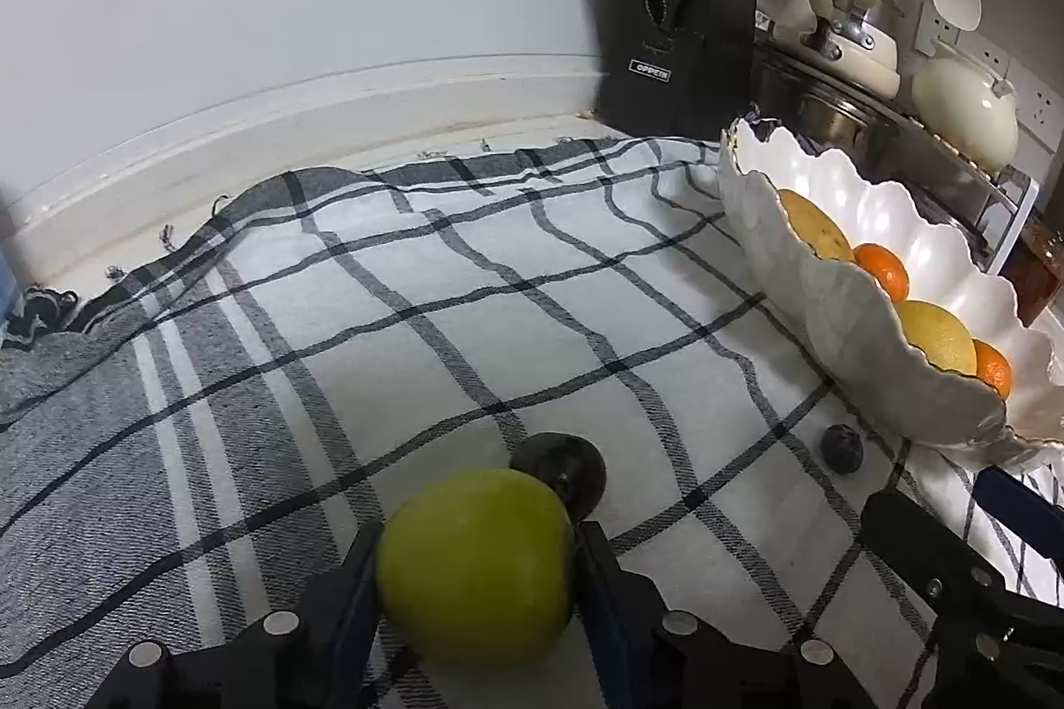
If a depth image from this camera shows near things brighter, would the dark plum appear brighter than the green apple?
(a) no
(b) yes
a

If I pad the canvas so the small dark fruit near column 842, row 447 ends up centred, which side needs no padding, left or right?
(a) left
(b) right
a

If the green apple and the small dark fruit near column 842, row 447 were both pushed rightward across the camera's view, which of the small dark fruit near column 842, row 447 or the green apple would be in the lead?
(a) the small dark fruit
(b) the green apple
a

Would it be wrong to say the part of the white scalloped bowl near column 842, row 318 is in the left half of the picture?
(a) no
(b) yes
b

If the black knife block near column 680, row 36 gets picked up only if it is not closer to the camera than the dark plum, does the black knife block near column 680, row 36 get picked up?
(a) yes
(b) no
a

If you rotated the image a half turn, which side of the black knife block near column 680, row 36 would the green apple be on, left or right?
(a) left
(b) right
b

